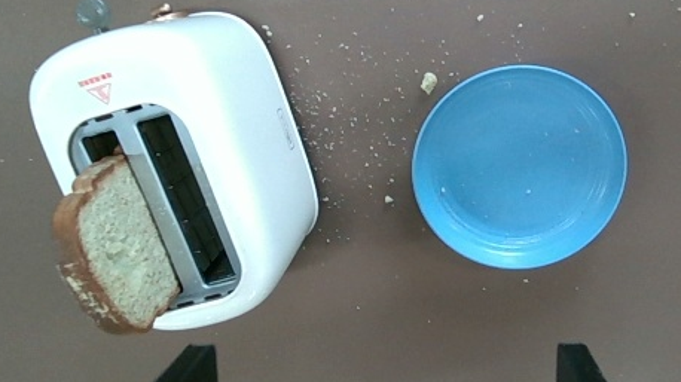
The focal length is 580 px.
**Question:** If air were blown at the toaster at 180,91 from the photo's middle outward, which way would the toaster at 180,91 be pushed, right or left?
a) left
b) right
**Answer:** a) left

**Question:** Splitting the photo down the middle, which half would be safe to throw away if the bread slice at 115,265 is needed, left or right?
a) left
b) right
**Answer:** b) right

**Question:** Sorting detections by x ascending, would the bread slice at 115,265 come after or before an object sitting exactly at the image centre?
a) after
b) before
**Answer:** b) before

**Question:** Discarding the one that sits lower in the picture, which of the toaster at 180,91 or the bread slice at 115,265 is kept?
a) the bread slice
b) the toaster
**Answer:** b) the toaster

